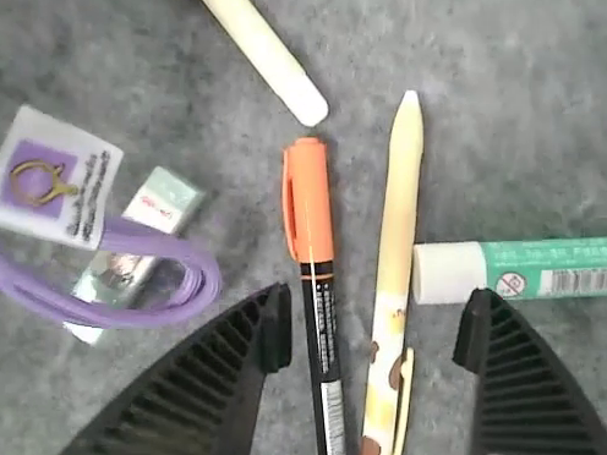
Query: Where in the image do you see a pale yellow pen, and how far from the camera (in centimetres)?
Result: (240,22), 19cm
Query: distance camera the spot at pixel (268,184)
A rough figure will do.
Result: 19cm or so.
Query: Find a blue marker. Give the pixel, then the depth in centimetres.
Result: This image doesn't seem to have a blue marker in it.
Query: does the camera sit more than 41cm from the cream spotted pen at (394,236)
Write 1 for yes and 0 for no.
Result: 0
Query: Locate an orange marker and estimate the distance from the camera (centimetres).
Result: (315,285), 18cm
